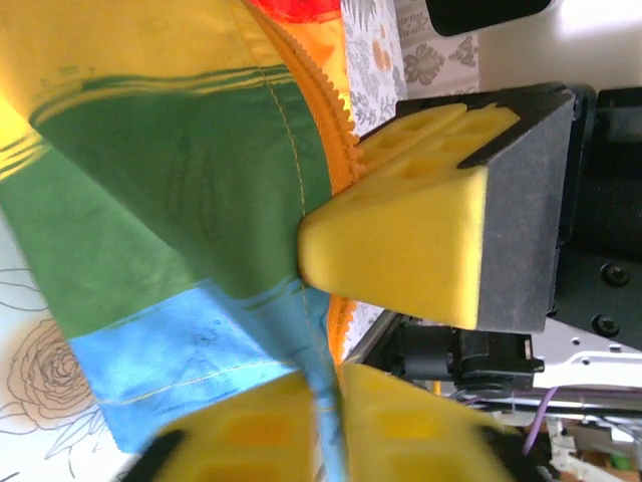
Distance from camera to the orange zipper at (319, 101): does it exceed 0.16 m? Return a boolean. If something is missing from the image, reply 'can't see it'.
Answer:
false
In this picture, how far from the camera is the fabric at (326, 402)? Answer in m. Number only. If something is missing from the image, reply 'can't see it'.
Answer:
0.078
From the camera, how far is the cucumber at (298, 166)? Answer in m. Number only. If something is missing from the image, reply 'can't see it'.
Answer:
can't see it
